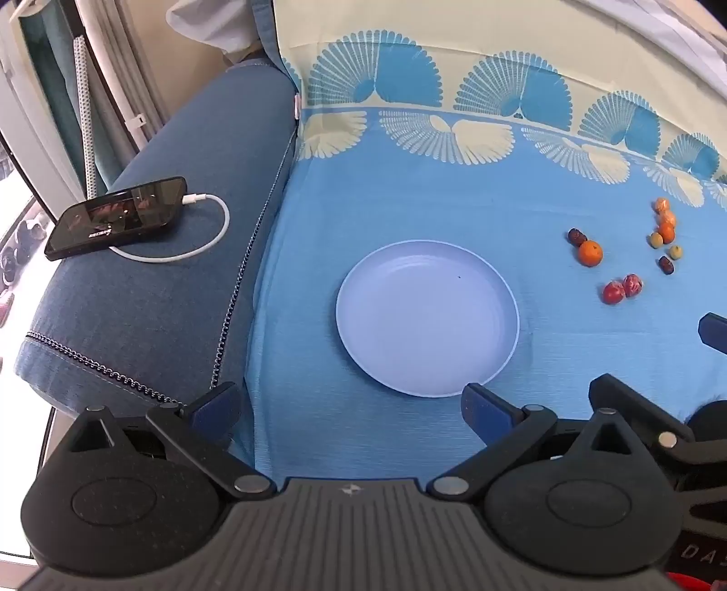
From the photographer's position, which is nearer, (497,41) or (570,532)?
(570,532)

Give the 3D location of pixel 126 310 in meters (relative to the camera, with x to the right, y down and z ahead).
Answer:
(-0.188, 0.006, 0.233)

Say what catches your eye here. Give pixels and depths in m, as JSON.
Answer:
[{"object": "pale blue round plate", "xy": [427, 358], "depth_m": 0.348}, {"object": "dark date", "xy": [576, 237], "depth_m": 0.420}, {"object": "black phone", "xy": [118, 217], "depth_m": 0.261}]

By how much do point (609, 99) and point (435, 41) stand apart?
0.426 meters

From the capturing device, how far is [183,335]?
0.884 feet

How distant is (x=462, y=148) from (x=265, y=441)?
23.01 inches

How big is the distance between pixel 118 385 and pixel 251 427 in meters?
0.138

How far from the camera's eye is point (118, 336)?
0.221m

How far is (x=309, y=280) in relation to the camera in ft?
1.366

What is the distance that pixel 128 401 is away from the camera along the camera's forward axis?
0.679ft

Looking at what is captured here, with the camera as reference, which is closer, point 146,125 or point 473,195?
point 473,195

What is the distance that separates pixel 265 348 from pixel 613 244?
0.542 metres

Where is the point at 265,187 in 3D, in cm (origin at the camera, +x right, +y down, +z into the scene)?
(-12.8, -16.7, 45.6)

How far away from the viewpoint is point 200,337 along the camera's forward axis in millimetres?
289

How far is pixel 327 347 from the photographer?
36.4 cm

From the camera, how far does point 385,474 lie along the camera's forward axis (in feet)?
0.951

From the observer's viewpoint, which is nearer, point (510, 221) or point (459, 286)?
point (459, 286)

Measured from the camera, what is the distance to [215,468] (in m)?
0.064
